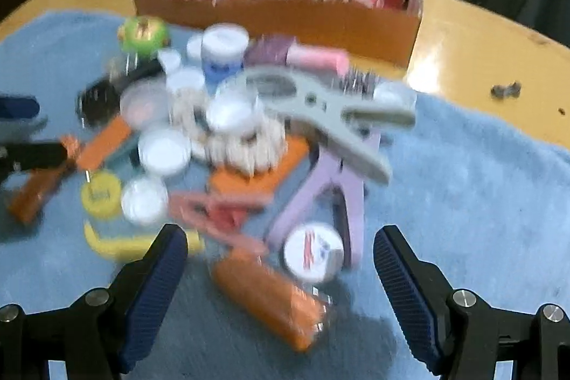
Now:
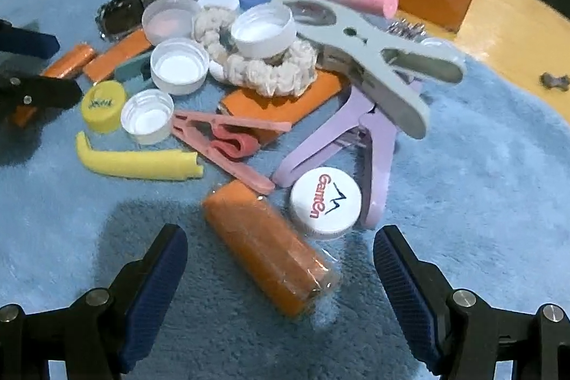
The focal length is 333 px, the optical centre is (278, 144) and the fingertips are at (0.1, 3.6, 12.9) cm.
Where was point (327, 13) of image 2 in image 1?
[287, 82]
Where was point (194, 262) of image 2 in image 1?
[213, 322]
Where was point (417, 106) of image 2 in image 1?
[379, 160]
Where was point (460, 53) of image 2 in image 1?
[411, 93]
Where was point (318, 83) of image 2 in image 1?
[290, 151]
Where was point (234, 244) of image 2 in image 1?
[244, 302]
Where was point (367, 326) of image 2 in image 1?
[368, 347]
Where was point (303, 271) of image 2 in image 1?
[306, 314]
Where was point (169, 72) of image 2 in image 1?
[157, 159]
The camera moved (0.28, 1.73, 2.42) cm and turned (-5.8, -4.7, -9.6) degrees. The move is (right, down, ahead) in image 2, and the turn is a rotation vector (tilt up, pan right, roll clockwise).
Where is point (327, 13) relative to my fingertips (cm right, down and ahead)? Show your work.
Match in image 1: (287, 82)
Lens distortion: too large to triangulate
Depth by eye ≈ 17.4 cm
Right of the camera ≈ 2.7 cm
Down from the camera ≈ -7.3 cm
Offset = (right, down, depth) - fingertips = (2.7, -7.3, 17.4) - (0.1, 3.6, 12.9) = (2.6, -10.9, 4.5) cm
Between the fingers? no
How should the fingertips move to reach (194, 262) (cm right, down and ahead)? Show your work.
Match in image 1: (213, 322)
Lens distortion: too large to triangulate
Depth by eye ≈ 13.2 cm
Right of the camera ≈ -3.5 cm
Down from the camera ≈ 5.0 cm
Offset = (right, down, depth) - fingertips = (-3.5, 5.0, 13.2) - (0.1, 3.6, 12.9) = (-3.6, 1.4, 0.3) cm
Between the fingers? maybe
